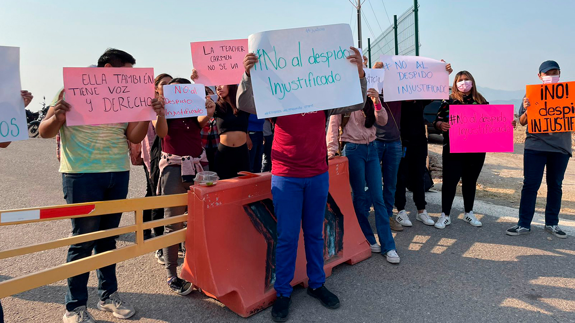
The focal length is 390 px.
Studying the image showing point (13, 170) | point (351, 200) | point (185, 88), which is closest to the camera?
point (185, 88)

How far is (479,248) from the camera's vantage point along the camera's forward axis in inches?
181

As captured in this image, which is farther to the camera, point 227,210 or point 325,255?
point 325,255

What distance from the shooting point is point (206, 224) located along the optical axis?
308cm

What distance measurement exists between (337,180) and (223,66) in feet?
6.57

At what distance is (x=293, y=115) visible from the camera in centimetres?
321

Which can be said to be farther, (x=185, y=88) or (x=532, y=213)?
(x=532, y=213)

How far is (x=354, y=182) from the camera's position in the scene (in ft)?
14.5

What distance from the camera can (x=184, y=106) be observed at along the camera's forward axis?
362 cm

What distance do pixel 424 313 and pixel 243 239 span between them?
162cm

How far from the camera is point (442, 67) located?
5.28 metres

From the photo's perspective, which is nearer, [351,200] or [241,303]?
[241,303]

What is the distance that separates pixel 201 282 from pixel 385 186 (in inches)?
109

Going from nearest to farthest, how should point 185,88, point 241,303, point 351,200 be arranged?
point 241,303, point 185,88, point 351,200

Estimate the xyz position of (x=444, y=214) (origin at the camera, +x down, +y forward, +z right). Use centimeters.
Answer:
(75, 544, 222)

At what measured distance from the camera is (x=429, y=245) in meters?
4.70

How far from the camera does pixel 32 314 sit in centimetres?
324

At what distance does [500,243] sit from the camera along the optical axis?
473 centimetres

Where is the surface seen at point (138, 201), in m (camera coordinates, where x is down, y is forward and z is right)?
(0.30, 2.90, -1.12)

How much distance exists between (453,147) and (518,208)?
211cm

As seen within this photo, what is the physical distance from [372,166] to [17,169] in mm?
10221

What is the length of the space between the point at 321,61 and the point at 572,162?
1269cm

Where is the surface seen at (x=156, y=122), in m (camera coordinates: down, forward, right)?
(-0.35, 3.45, -1.17)
